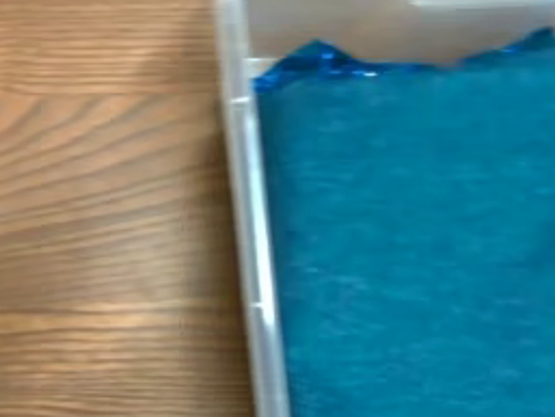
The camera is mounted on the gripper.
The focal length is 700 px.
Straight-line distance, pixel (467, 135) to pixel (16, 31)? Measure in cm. Somewhere around 25.8 cm.
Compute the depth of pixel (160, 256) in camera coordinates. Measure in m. Around 0.399 m.
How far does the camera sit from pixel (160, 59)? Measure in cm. That's 41.3 cm.
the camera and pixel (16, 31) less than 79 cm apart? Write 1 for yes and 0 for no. 1
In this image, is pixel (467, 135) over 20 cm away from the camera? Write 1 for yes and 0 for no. 1
